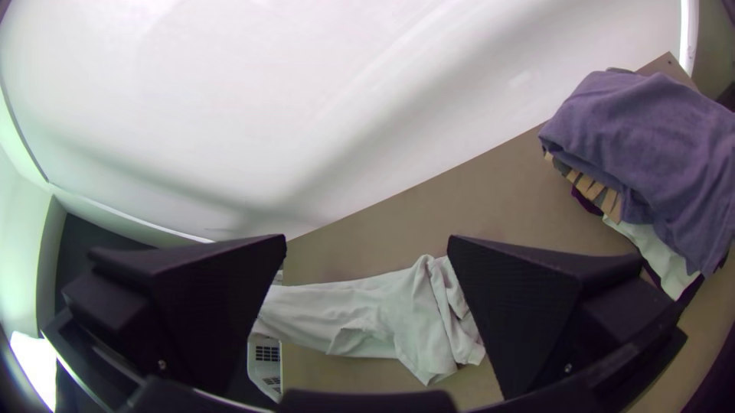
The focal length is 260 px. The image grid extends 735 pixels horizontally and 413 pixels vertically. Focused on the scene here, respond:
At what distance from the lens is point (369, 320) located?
18.80 inches

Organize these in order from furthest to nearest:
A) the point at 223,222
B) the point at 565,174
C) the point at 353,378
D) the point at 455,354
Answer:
the point at 223,222 → the point at 353,378 → the point at 455,354 → the point at 565,174

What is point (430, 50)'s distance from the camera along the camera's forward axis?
0.342m

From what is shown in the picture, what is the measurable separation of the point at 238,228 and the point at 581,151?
1.005 meters

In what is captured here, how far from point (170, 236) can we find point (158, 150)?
80.2cm

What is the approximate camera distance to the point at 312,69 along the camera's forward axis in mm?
363

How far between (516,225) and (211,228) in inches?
39.95

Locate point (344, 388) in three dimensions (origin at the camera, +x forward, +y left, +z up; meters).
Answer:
(0.479, 0.056, -0.518)

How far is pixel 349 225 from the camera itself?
0.664 m

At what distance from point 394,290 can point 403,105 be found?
339 mm

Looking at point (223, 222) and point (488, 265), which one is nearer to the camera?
point (488, 265)

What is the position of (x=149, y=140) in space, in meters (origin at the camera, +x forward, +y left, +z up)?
(0.443, 0.499, 0.080)

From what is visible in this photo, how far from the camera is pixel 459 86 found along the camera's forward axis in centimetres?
39.9

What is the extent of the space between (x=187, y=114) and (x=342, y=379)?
0.682 m

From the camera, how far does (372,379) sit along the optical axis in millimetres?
438

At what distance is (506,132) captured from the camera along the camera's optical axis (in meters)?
0.425

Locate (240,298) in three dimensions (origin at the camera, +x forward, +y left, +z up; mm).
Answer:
(69, 40, -39)

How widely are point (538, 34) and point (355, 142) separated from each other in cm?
39.1

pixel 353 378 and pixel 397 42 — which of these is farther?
pixel 353 378

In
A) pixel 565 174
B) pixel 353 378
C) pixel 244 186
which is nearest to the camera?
pixel 565 174

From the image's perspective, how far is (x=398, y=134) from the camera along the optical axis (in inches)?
19.68

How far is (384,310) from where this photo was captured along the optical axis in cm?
46.4
